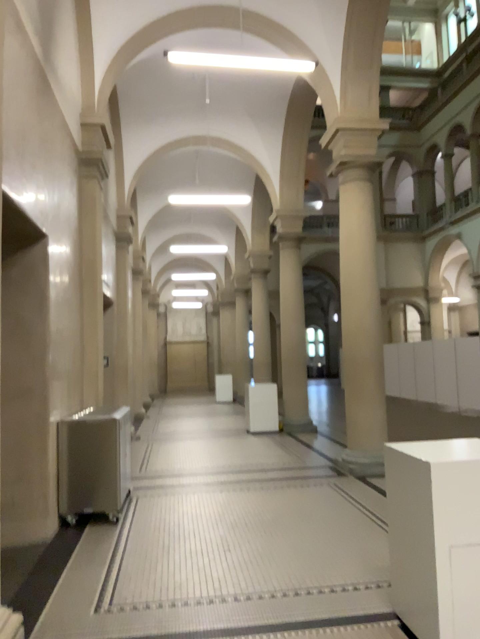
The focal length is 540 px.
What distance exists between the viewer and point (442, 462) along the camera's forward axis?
2711mm

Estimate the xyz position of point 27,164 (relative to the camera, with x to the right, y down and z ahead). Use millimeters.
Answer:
(-1579, -1133, 3965)

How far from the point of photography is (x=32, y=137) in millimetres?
3906

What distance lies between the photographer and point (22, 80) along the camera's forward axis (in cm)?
334

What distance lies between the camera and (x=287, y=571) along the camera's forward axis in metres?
3.81

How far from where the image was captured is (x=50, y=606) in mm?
3359

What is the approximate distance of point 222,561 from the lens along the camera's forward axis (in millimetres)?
4039

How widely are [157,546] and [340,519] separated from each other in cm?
167

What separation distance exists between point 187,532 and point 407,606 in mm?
2308

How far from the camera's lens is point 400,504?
2.94 metres

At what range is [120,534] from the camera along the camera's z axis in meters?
4.73

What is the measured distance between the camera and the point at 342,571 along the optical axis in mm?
3760

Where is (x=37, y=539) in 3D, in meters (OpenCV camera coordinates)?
(-1.63, 1.78, 4.30)

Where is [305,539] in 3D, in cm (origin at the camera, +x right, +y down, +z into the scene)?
(53, 183, 442)
